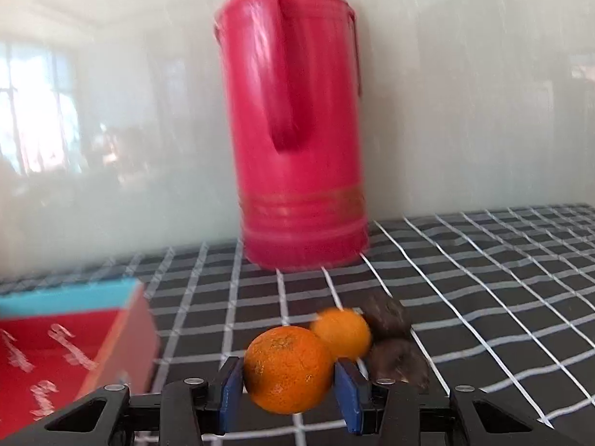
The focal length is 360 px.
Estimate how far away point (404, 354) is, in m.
0.194
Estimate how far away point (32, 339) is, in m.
0.252
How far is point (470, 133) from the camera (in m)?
0.459
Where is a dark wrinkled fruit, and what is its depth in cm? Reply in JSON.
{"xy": [395, 358], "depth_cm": 19.2}
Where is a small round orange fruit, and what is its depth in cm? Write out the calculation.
Location: (288, 364)
Edges: (288, 326), (288, 413)
Apparent size = 413 − 326 = 87 px
True size ≈ 3.4 cm
Distance = focal length × true size / apparent size = 360 × 3.4 / 87 = 14.1 cm
